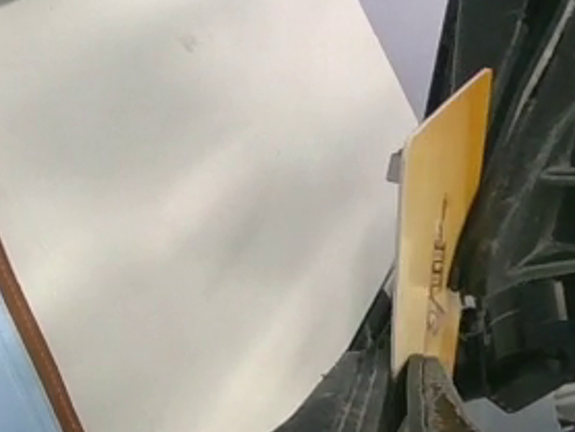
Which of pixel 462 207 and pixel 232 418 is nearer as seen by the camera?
pixel 462 207

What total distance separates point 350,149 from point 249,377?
0.773ft

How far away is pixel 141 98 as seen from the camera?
16.86 inches

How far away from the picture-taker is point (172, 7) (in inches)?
18.80

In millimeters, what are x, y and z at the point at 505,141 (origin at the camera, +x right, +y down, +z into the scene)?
(49, -17, 178)

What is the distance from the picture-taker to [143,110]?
0.426 meters

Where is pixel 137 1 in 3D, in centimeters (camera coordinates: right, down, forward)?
(-7.6, -11.2, 45.2)

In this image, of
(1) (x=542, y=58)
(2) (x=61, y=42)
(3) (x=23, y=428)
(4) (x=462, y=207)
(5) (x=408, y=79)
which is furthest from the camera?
(5) (x=408, y=79)

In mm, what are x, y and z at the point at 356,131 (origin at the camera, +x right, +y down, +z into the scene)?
(54, -65, 627)

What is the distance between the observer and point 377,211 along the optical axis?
23.96 inches

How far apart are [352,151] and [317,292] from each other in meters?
0.143

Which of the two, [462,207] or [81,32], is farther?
[81,32]

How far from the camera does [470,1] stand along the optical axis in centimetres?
20.8

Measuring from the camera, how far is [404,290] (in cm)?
13.0

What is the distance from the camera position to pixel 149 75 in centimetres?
44.1

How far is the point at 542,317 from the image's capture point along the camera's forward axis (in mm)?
453

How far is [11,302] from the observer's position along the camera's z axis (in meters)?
0.315

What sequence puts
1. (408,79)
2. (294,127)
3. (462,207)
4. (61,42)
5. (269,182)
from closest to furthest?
(462,207) < (61,42) < (269,182) < (294,127) < (408,79)

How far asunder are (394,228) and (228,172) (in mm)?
196

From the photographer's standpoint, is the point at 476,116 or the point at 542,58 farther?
the point at 542,58

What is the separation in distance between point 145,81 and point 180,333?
13.3 centimetres

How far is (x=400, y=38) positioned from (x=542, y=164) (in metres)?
0.597

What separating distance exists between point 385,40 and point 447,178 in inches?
24.76
